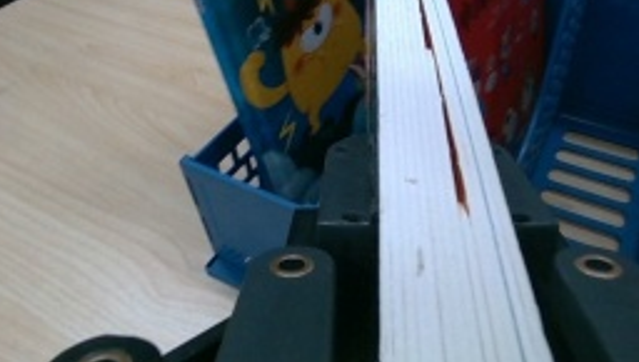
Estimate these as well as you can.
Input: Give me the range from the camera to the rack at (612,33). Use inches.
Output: Close to 15 in.
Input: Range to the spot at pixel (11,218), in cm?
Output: 42 cm.
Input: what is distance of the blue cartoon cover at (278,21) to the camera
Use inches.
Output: About 12 in from the camera.
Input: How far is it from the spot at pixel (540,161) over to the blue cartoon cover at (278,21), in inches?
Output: It comes to 9 in.
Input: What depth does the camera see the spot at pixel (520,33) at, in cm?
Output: Close to 34 cm.
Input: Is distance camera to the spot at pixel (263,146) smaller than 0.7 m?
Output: yes
